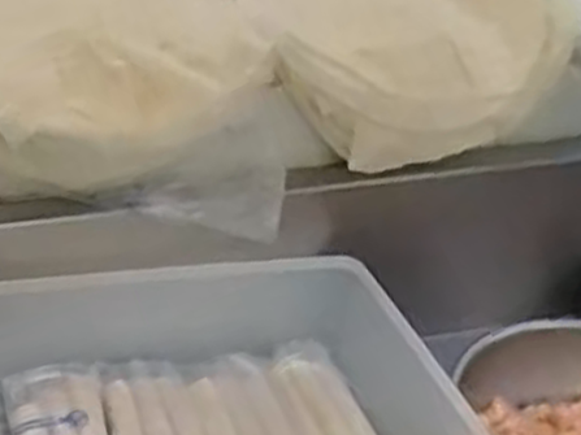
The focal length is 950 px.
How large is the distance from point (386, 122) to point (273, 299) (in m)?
0.151

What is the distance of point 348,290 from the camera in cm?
73.0

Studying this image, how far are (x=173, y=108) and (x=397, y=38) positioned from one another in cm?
19.2

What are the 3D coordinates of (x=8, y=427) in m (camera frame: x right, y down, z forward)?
(-0.194, 0.147, 0.651)

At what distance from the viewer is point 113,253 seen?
25.56 inches

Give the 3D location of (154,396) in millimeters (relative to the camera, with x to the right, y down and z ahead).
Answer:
(-98, 127, 689)

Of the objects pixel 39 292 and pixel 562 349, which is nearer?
pixel 39 292

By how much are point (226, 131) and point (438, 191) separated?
0.196m

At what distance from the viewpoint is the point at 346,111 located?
2.203 ft

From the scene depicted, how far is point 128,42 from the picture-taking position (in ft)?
1.957

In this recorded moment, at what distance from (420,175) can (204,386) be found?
0.220 metres

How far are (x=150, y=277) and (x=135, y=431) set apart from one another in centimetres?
10.5

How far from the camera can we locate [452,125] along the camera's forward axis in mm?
697

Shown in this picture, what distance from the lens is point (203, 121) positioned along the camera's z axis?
23.53 inches

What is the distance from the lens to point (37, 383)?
0.675 metres

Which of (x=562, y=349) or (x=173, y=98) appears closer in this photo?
(x=173, y=98)

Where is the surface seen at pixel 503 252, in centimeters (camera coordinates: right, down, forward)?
(16.2, 2.5, 82.4)

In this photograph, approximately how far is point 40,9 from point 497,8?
0.333 meters

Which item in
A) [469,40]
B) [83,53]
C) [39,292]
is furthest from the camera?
[469,40]

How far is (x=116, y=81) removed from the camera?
1.911 ft

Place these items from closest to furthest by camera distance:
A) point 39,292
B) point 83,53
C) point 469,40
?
point 83,53 → point 39,292 → point 469,40

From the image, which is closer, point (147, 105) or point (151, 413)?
point (147, 105)

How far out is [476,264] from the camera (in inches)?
32.53
